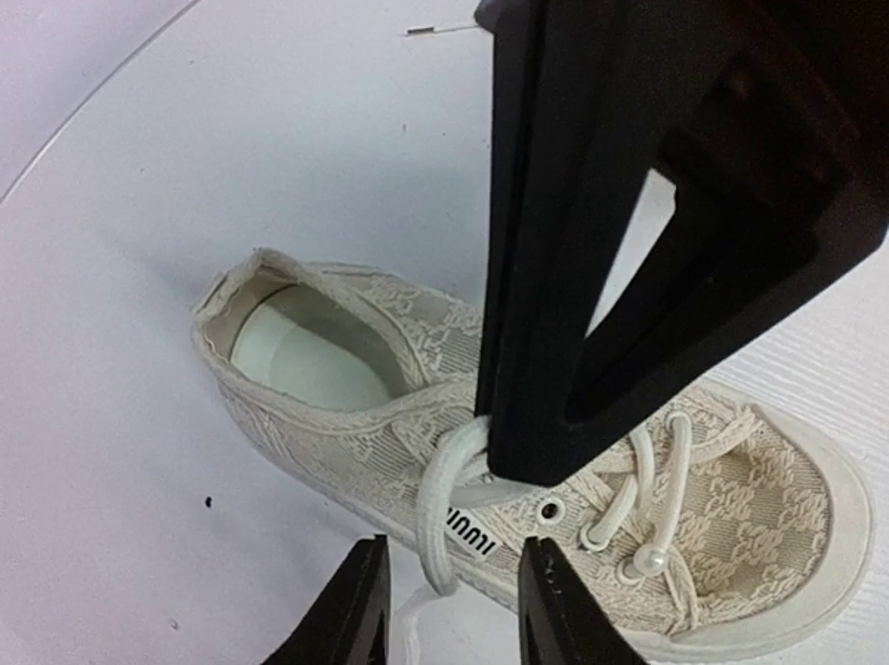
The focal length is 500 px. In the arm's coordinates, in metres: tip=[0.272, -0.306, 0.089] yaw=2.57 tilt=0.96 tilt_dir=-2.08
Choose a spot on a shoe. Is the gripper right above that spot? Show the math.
Shoe: at (740, 503)
Spot straight below the gripper: (473, 556)
Gap right in the picture ≈ 0.084 m
Gap up in the picture ≈ 0.009 m
Picture right, in the arm's axes = (cos(yaw), sin(yaw)) = (cos(2.57), sin(2.57)) = (-0.841, 0.541)
Picture up, in the arm's axes = (-sin(yaw), cos(yaw)) = (-0.541, -0.841)
Move = gap right × picture right + gap up × picture up = 0.084 × (-0.841, 0.541) + 0.009 × (-0.541, -0.841) = (-0.076, 0.038) m
New position = tip + move = (0.272, -0.306) + (-0.076, 0.038) = (0.196, -0.268) m
Length of the move = √((-0.076)² + 0.038²) = 0.085 m
Lined up (within 0.02 m)? 0.085 ≥ 0.02, so no
